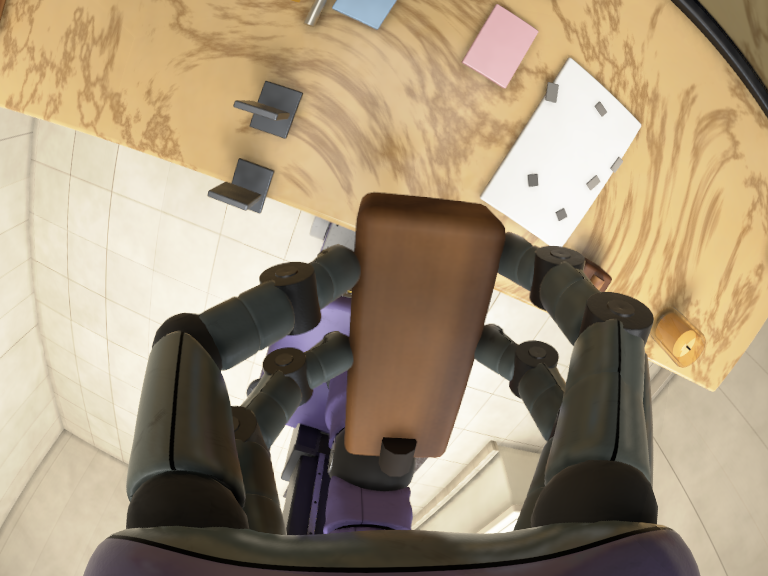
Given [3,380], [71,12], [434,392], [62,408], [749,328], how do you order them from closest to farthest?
[434,392], [71,12], [749,328], [3,380], [62,408]

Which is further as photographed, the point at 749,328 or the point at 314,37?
the point at 749,328

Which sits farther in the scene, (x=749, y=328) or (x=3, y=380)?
(x=3, y=380)

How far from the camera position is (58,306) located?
1.610 metres

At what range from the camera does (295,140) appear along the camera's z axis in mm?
410

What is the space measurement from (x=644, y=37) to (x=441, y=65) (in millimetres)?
297

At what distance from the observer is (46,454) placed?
1894 mm

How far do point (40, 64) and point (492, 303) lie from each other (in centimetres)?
167.0

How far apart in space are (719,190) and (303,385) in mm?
677

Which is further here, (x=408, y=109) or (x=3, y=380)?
(x=3, y=380)

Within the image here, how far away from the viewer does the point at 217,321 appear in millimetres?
82

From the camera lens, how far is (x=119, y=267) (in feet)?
4.917

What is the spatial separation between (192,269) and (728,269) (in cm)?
182.2

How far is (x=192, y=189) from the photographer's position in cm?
134.1

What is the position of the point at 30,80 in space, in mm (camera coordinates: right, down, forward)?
(-571, -335, 330)

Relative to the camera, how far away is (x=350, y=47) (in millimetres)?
360

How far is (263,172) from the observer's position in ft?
1.383

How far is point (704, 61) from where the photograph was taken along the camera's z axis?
1.069ft

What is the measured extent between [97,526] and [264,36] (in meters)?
3.156

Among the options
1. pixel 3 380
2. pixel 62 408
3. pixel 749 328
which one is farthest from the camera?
pixel 62 408

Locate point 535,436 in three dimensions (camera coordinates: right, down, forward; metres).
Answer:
(0.926, 0.908, 2.009)

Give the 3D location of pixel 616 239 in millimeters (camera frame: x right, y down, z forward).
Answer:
(339, -71, 463)

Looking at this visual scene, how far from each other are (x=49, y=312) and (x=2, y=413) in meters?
0.788
